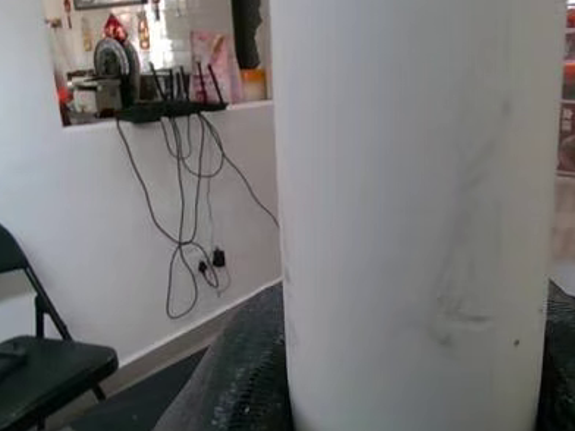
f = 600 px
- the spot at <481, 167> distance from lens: 56 millimeters
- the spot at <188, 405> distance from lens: 65 millimeters
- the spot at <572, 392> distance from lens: 60 millimeters
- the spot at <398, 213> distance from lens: 57 millimeters
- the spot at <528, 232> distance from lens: 58 millimeters
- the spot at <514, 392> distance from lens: 60 millimeters
